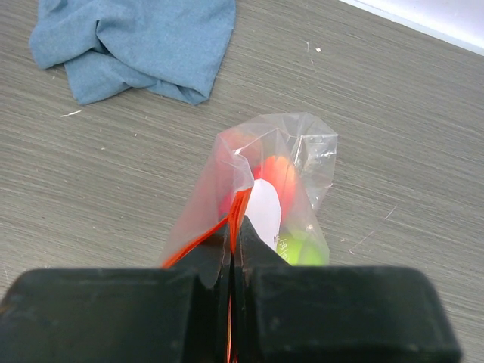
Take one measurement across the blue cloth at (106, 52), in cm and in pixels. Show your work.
Actual size ≈ 23.7 cm
Edge pixels: (32, 52), (224, 52)
Size in the image = 224 − 32 = 192 px
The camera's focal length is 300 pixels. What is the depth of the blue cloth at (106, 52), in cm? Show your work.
Distance = focal length × actual size / size in the image = 300 × 23.7 / 192 = 37.0 cm
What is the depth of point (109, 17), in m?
0.344
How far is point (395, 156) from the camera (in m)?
0.420
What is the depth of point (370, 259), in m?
0.379
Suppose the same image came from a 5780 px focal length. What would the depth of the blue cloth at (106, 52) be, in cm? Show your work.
Distance = focal length × actual size / size in the image = 5780 × 23.7 / 192 = 713.5 cm
